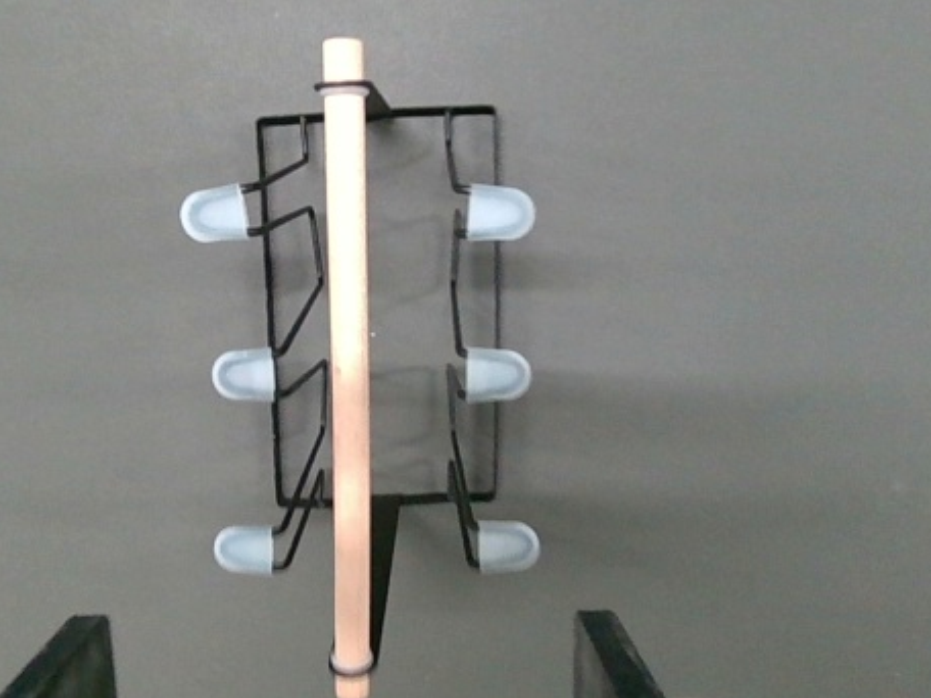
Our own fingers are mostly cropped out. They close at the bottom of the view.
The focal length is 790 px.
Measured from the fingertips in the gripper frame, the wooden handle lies 8mm left, 158mm up and 113mm forward.
